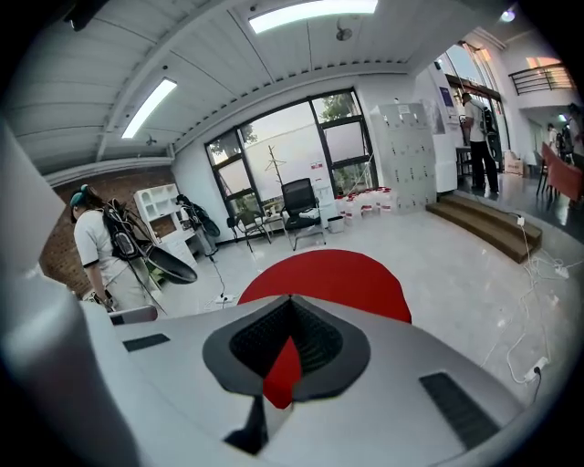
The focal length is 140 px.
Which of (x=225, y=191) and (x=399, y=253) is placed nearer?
(x=399, y=253)

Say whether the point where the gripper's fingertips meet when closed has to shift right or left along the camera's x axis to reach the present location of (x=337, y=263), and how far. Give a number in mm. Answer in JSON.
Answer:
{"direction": "right", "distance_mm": 145}

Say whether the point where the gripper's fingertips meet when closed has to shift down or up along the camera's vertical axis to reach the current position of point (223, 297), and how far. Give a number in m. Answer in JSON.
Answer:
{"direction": "down", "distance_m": 0.665}

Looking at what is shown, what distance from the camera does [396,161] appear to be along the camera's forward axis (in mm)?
1694

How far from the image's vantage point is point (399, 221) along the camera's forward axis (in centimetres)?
186.9

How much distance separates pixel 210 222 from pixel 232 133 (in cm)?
203.6

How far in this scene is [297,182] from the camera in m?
2.04

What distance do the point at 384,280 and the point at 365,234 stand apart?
1689 millimetres

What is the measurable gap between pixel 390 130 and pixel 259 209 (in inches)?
113.94

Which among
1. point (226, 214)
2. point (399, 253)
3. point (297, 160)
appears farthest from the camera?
point (226, 214)

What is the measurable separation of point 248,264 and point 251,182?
70.89 inches

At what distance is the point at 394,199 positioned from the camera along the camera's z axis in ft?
6.25

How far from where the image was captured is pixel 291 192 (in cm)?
208.1

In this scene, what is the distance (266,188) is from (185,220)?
6.615 ft

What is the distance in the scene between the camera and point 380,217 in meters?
2.19

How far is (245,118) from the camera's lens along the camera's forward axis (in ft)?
7.24

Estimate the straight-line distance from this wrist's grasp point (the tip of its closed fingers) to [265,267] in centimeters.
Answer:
176.8

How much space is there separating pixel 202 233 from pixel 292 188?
7.302 ft

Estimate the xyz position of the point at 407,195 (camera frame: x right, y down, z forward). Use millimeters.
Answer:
(1822, -634, 1853)

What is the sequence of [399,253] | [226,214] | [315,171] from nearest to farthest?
[399,253], [315,171], [226,214]

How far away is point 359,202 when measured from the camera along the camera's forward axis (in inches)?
83.23

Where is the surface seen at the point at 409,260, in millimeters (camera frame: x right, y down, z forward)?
(1120, 261, 1128)

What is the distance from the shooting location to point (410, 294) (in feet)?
2.71

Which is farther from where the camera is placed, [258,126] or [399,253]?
[258,126]

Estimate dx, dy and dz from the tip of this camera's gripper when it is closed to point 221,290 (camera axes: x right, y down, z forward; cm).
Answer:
(-93.4, 65.4, 141.5)

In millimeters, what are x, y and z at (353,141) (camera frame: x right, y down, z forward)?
(1114, -1806, 2272)
